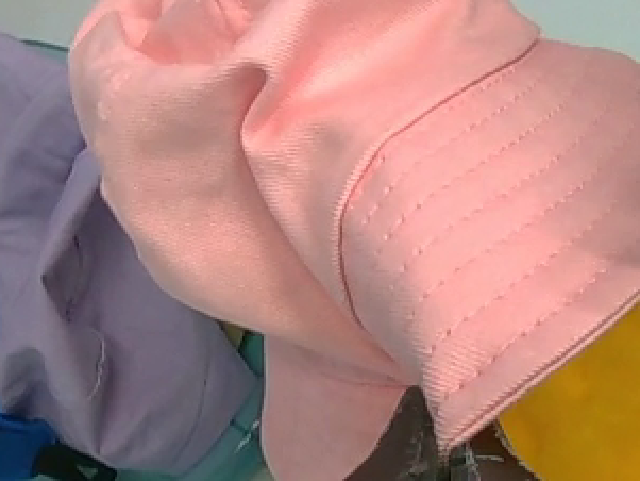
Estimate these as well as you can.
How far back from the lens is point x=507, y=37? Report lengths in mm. approx. 159 mm
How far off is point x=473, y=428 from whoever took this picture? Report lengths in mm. approx. 113 mm
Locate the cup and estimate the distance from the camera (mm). no cup visible
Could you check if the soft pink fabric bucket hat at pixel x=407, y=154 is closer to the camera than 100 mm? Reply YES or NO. NO
